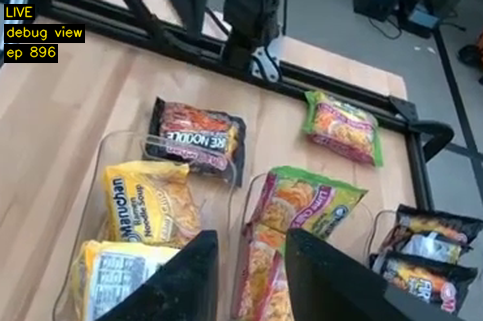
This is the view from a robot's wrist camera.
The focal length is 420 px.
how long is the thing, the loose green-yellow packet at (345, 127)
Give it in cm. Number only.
14.7
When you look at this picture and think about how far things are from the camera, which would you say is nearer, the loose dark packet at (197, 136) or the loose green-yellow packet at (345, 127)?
loose dark packet
